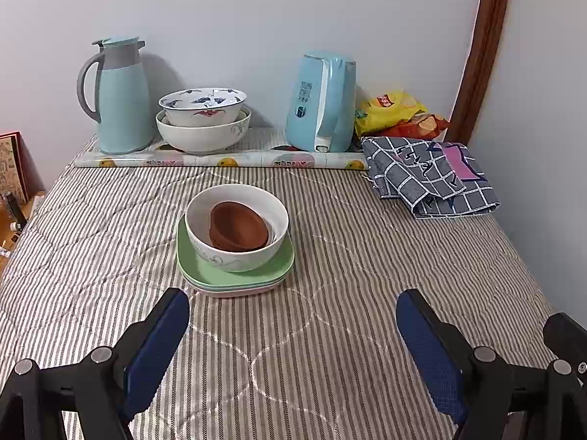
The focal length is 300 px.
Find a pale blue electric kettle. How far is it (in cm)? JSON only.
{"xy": [321, 101], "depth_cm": 54.7}
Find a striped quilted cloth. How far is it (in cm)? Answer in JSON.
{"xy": [298, 352], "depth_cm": 30.5}
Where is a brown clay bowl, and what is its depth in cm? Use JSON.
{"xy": [240, 232], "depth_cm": 35.8}
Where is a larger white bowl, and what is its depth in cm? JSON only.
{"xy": [203, 132], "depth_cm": 50.8}
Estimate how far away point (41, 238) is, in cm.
36.6
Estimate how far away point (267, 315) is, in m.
0.336
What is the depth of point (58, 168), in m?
0.681
